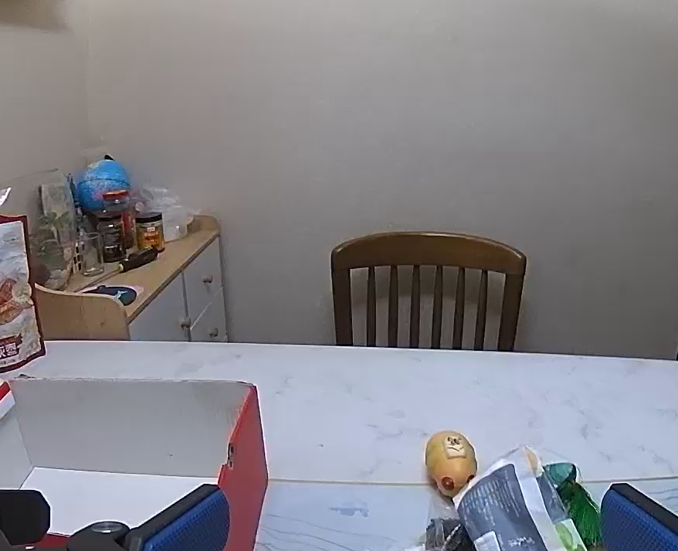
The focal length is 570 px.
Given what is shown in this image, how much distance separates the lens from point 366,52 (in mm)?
1293

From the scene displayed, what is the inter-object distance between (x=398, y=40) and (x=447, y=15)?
13.0cm

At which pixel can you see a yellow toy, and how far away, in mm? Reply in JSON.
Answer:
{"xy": [450, 458], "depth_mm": 499}

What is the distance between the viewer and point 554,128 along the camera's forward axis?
4.287ft

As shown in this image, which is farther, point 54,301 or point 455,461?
point 54,301

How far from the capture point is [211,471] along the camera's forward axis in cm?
53.8

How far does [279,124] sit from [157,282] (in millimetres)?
516

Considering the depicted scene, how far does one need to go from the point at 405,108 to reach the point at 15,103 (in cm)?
87.6

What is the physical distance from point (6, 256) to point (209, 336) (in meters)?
0.651

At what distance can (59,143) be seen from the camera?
4.017 feet

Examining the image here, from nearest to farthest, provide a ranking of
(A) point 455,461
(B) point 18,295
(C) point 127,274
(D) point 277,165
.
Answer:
(A) point 455,461 < (B) point 18,295 < (C) point 127,274 < (D) point 277,165

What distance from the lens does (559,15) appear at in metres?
1.220

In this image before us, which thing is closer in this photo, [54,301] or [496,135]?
[54,301]

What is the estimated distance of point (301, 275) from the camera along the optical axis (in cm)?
147.1

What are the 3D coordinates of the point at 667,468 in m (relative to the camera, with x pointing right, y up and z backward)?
(0.347, -0.200, -0.518)

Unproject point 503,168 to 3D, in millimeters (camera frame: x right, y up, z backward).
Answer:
(391, 265, -1348)

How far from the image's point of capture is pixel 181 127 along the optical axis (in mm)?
1374

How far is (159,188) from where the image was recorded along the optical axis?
1386 millimetres
